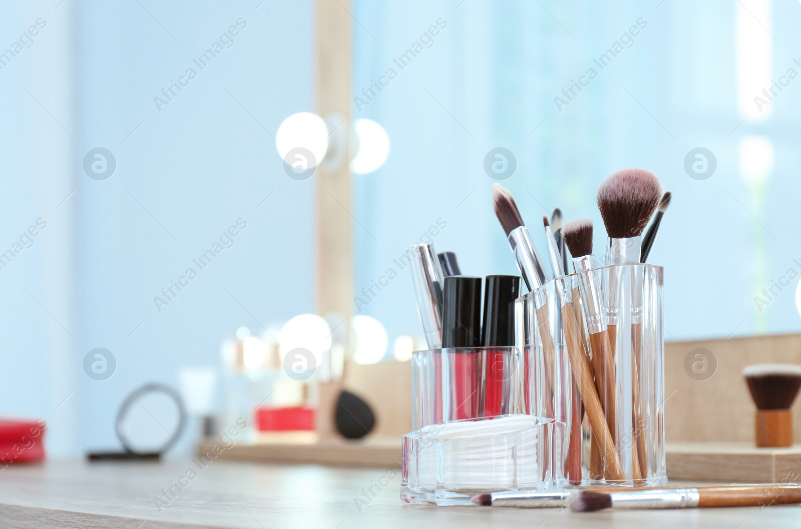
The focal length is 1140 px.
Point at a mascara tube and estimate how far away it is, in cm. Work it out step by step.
Position in the image: (428, 291)
Endpoints: (422, 244), (436, 348)
Apparent size = sqrt((436 - 422)^2 + (348 - 244)^2) = 105 px
Actual size: about 6.0 cm
Distance from the camera = focal length * actual size / apparent size = 1140 * 6.0 / 105 = 65.1 cm
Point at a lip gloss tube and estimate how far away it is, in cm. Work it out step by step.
Position in the image: (496, 338)
Endpoints: (490, 415), (503, 275)
Apparent size = sqrt((503 - 490)^2 + (415 - 275)^2) = 141 px
Actual size: about 7.8 cm
Distance from the camera = focal length * actual size / apparent size = 1140 * 7.8 / 141 = 63.1 cm
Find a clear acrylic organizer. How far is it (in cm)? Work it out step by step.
Position in the image: (596, 374)
Endpoints: (587, 271), (608, 484)
Apparent size = sqrt((608 - 587)^2 + (484 - 271)^2) = 214 px
Actual size: about 11.4 cm
Distance from the camera = focal length * actual size / apparent size = 1140 * 11.4 / 214 = 60.7 cm
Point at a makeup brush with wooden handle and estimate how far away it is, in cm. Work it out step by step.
Position in the image: (627, 248)
Endpoints: (627, 169), (636, 476)
Apparent size = sqrt((636 - 627)^2 + (476 - 169)^2) = 307 px
Actual size: about 16.7 cm
Distance from the camera = focal length * actual size / apparent size = 1140 * 16.7 / 307 = 62.0 cm
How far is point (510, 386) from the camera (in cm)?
61.9
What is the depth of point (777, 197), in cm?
87.6
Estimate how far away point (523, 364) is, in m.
0.626
